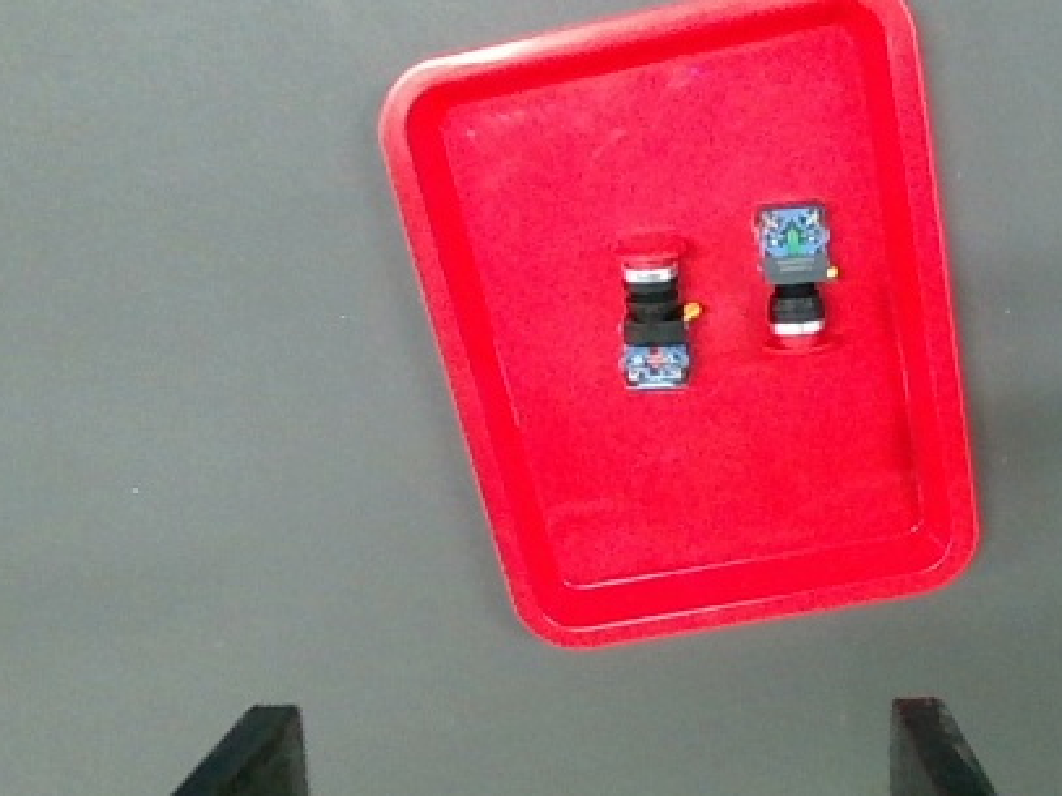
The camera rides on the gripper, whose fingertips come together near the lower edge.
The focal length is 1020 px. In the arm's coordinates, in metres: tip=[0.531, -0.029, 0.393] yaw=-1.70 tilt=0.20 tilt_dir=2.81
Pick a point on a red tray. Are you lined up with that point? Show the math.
Red tray: at (794, 481)
Where the gripper would land: (673, 306)
Offset right in the image ≈ 0.068 m
Offset up in the image ≈ -0.109 m
Image right, in the arm's axes = (cos(yaw), sin(yaw)) = (cos(-1.70), sin(-1.70)) = (-0.129, -0.992)
Image up, in the arm's axes = (-sin(yaw), cos(yaw)) = (0.992, -0.129)
Move = offset right × image right + offset up × image up = 0.068 × (-0.129, -0.992) + (-0.109) × (0.992, -0.129) = (-0.117, -0.053) m
New position = tip + move = (0.531, -0.029) + (-0.117, -0.053) = (0.414, -0.082) m
Distance to move = √((-0.117)² + (-0.053)²) = 0.128 m
Lined up (within 0.02 m)? 0.128 ≥ 0.02, so no
